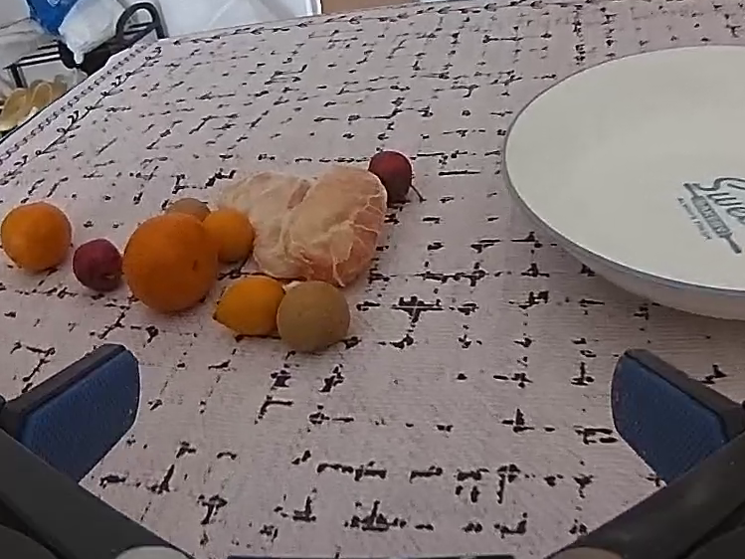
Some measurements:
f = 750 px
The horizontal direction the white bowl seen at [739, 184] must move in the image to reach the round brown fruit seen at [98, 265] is left.
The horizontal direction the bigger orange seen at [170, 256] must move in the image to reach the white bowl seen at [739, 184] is right.
